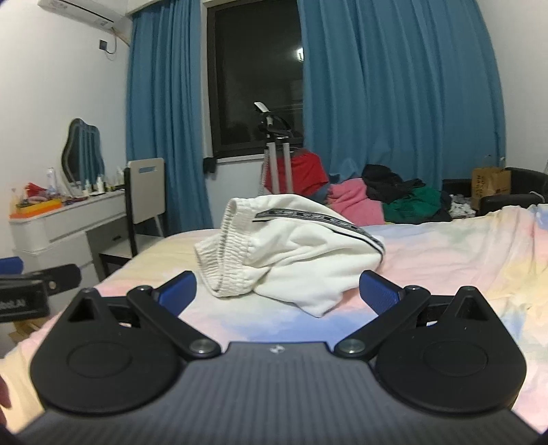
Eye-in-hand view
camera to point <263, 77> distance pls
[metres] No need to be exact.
1.8 m from the camera.
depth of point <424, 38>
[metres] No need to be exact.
1.3 m from the camera.
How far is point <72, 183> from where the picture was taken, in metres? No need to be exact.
Approximately 1.3 m.
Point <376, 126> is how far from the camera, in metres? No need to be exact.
The camera is 1.6 m from point <376, 126>.
